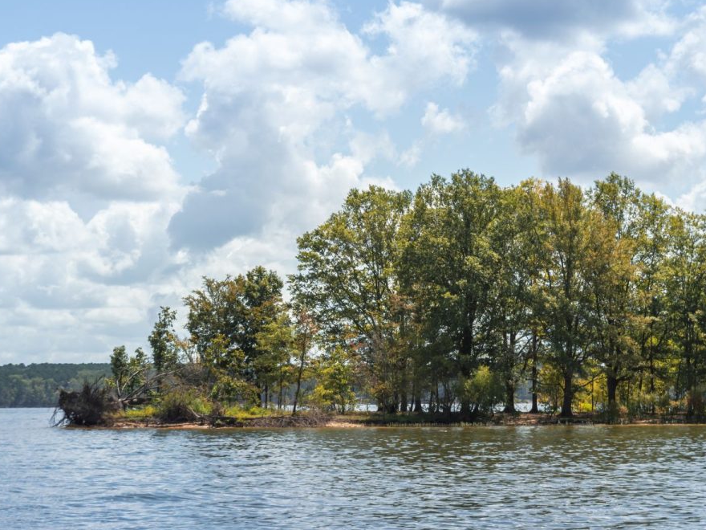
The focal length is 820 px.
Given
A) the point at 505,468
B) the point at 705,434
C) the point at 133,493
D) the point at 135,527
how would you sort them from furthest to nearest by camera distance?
1. the point at 705,434
2. the point at 505,468
3. the point at 133,493
4. the point at 135,527

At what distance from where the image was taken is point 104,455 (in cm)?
5404

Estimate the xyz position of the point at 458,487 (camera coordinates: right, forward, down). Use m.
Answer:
(4.67, 35.95, 9.87)

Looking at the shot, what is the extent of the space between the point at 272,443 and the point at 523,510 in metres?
35.2

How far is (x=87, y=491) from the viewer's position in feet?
123

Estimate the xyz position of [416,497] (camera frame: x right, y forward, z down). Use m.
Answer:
(2.63, 33.49, 9.57)

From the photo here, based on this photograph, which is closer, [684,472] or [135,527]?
[135,527]

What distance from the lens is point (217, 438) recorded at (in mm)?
67455

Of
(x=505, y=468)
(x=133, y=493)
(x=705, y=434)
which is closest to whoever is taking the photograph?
(x=133, y=493)

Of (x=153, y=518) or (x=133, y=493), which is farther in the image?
(x=133, y=493)

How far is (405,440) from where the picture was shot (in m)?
63.6

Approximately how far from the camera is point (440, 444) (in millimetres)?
59031

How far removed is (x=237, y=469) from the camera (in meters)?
44.8

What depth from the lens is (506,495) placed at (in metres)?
33.5

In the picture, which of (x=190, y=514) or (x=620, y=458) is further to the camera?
(x=620, y=458)

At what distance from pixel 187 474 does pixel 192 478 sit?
1.85m

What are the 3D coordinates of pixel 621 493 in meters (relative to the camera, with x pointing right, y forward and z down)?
(11.21, 33.73, 9.55)

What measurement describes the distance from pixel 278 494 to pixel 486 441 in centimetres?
2937

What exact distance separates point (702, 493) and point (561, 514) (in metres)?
8.47

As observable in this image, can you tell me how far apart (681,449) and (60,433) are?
185ft

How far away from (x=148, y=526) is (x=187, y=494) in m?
7.39

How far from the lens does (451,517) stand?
28.7 meters

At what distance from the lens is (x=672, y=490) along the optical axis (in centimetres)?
3449
